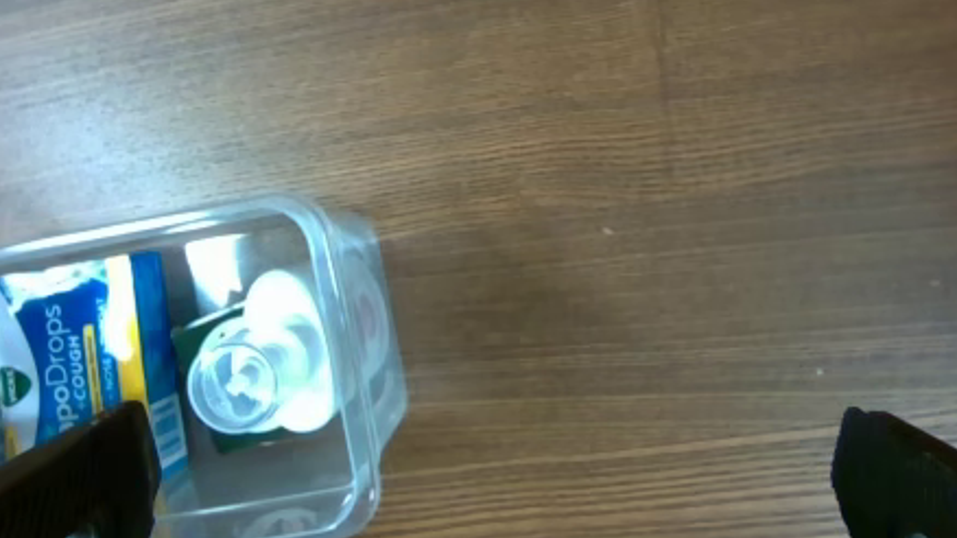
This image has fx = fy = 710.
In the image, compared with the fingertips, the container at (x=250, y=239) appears higher.
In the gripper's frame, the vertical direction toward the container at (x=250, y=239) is down.
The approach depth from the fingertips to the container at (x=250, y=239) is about 24.9 centimeters.
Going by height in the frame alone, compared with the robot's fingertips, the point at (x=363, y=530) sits lower.
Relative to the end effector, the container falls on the left.
